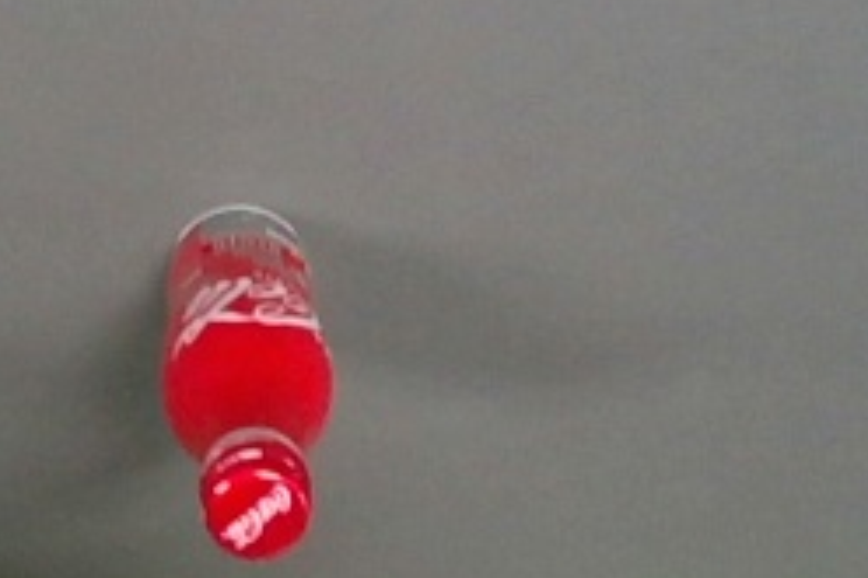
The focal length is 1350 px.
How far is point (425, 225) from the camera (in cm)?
50.9
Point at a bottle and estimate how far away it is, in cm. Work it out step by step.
Pixel: (250, 362)
Edge pixels: (166, 383), (334, 383)
Size in the image = 334 - 166 = 168 px
True size: about 4.9 cm
Distance from the camera = focal length * true size / size in the image = 1350 * 4.9 / 168 = 39.4 cm
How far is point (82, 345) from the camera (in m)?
0.514
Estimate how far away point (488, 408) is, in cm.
53.8
